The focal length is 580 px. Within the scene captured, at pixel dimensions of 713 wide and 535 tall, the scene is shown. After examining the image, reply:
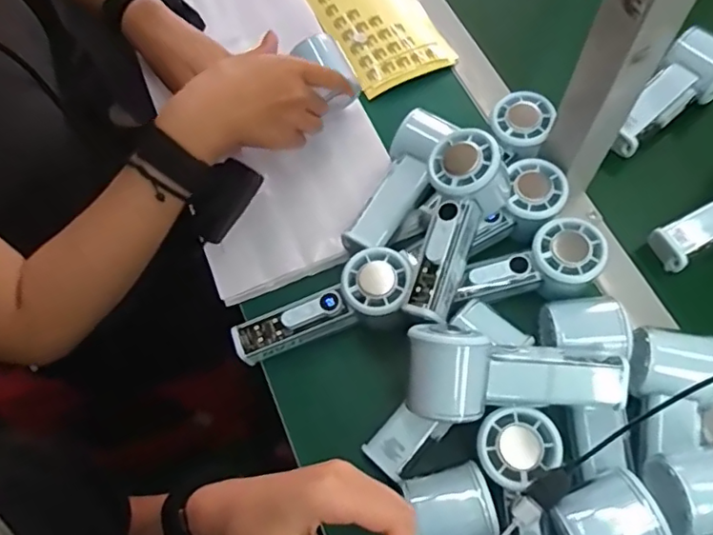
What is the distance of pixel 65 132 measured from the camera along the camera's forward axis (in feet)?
1.791

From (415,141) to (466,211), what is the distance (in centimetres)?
11.1

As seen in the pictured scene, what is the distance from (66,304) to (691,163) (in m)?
0.735

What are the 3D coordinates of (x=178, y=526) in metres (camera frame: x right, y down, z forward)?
(-0.111, 0.161, 0.359)

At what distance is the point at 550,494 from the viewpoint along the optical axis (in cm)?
38.2

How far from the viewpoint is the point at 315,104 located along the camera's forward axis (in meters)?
0.505

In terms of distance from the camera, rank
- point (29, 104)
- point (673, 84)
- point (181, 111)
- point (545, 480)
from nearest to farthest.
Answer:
1. point (545, 480)
2. point (181, 111)
3. point (29, 104)
4. point (673, 84)

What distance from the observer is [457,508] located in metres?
0.392

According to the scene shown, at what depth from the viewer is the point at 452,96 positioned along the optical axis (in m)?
0.639

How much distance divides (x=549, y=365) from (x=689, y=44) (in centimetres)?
39.2

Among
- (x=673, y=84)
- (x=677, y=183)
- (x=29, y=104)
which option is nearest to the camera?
(x=29, y=104)

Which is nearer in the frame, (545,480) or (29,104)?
(545,480)

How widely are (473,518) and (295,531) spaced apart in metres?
0.143

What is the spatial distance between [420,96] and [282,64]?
208 mm

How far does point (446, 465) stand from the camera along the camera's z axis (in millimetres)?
424

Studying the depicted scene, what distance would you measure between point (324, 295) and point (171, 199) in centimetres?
14.1

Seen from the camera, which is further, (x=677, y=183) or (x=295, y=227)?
(x=677, y=183)

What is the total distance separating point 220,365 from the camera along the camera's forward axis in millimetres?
813

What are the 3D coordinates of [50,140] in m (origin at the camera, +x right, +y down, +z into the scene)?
(-0.287, -0.119, 0.542)

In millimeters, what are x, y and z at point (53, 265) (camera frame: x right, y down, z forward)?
(-230, -2, 440)

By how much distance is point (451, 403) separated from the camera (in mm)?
386

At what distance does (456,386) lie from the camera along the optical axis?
0.384m

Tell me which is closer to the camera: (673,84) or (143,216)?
(143,216)
